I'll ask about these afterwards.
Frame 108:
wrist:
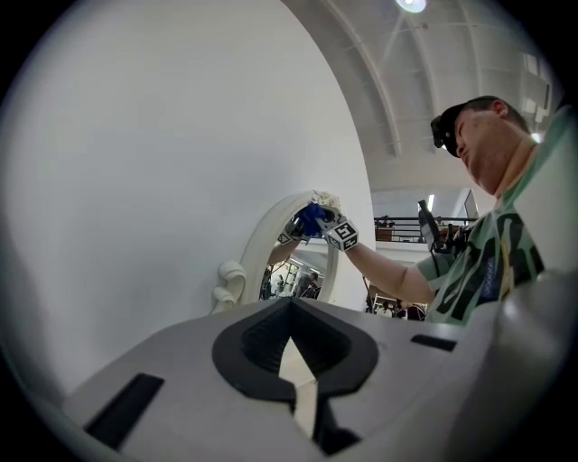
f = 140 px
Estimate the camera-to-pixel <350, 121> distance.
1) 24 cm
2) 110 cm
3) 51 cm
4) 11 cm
2

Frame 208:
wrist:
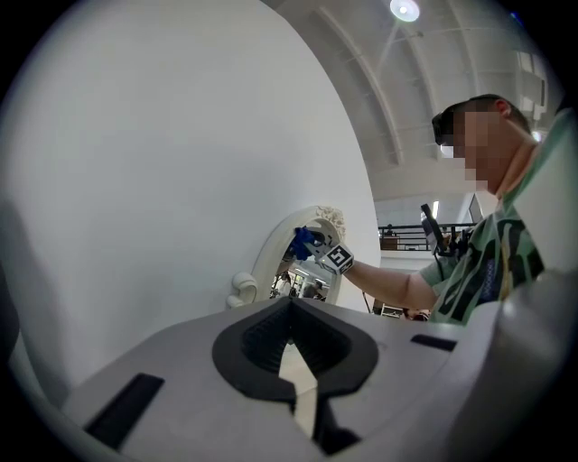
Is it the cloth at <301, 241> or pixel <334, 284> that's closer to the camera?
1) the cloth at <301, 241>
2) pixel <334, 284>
1

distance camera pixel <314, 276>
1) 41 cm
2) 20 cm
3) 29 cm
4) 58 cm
4

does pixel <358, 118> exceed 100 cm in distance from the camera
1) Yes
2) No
1

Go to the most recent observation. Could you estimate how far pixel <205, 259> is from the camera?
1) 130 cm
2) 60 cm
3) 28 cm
3

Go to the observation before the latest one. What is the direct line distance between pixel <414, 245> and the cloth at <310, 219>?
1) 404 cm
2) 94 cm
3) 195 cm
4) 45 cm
1

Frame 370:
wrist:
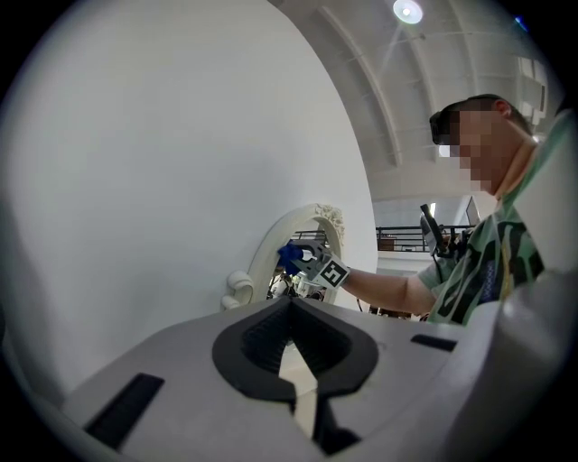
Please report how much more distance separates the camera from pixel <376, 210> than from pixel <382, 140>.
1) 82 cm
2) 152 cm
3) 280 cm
2

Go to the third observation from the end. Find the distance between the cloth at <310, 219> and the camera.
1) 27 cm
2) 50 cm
2

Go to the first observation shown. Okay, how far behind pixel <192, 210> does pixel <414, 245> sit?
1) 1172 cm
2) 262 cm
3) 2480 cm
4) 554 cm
2

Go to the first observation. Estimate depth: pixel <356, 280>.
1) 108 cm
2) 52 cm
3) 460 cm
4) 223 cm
1

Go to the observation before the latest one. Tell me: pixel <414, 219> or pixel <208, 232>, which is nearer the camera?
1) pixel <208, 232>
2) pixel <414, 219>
1

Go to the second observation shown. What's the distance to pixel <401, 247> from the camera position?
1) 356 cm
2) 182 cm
1

